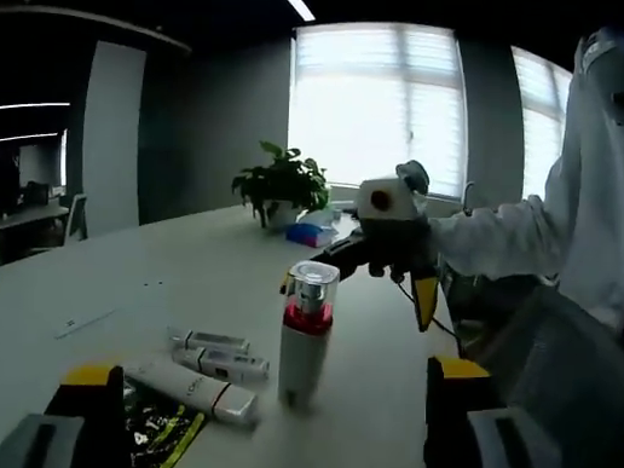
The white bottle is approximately 4.1cm in width.
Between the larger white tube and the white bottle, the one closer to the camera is the white bottle.
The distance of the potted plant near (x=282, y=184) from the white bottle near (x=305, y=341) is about 83.9cm.
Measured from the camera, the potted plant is 97.6cm away.
